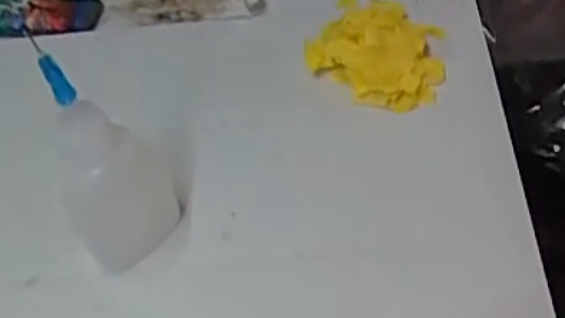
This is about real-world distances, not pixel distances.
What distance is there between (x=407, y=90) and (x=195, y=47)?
0.344 feet

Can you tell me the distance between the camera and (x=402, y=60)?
319 millimetres

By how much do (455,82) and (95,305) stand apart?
0.165m

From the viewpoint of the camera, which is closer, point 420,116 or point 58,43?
point 420,116

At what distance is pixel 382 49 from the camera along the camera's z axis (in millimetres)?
316

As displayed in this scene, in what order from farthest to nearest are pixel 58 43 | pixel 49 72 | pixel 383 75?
1. pixel 58 43
2. pixel 383 75
3. pixel 49 72

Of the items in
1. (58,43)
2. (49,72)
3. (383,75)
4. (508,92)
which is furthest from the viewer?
(508,92)

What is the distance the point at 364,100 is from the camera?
1.084 ft

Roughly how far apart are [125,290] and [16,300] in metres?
0.037

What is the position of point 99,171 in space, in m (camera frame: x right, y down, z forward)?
(-0.059, 0.004, 0.269)

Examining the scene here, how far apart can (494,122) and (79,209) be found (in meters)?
0.162

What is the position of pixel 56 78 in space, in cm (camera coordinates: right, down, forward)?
(-6.7, -2.4, 24.7)

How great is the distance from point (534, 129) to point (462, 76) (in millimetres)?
261

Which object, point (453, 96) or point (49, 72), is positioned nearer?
point (49, 72)

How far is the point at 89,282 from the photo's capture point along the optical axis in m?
0.298

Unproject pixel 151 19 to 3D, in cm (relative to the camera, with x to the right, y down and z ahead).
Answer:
(-6.2, -6.6, 38.7)

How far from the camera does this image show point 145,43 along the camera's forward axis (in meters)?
0.376

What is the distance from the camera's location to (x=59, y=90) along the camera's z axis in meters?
0.250

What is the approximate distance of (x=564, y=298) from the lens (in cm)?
49.7

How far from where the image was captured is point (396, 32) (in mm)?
323

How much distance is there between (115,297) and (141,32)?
0.136 meters

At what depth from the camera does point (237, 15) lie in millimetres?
371
